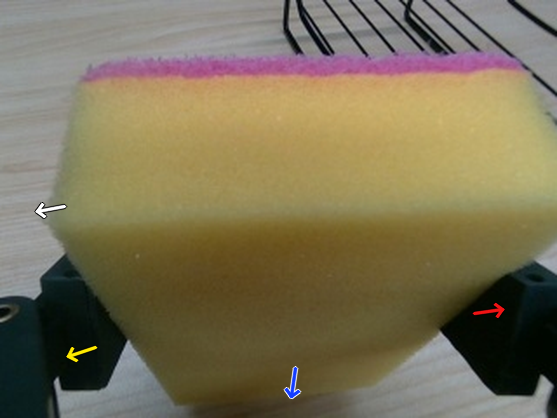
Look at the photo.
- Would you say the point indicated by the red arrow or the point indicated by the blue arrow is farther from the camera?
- The point indicated by the blue arrow lies farther out.
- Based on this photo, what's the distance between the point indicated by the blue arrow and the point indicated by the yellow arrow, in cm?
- I'd say 9.5 centimeters.
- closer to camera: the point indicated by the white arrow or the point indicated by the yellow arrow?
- The point indicated by the yellow arrow is closer.
